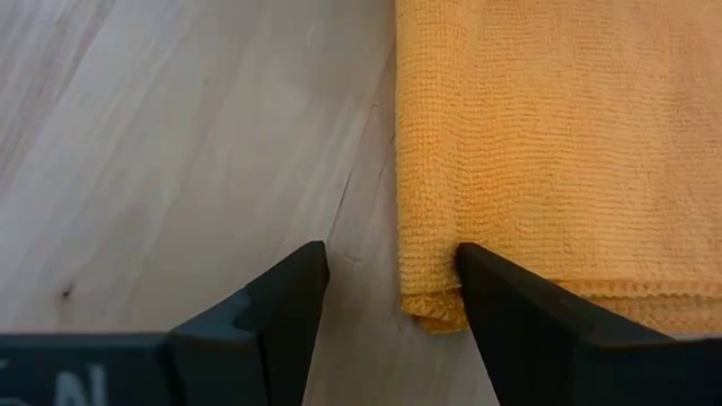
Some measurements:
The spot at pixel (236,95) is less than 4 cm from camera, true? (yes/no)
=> No.
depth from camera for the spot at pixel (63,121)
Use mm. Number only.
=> 104
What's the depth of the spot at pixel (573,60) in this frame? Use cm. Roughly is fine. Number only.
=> 12
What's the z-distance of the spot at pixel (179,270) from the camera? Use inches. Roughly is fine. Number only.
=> 4
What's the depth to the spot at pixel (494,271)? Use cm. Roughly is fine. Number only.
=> 9
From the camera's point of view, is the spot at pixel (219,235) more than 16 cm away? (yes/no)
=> No.
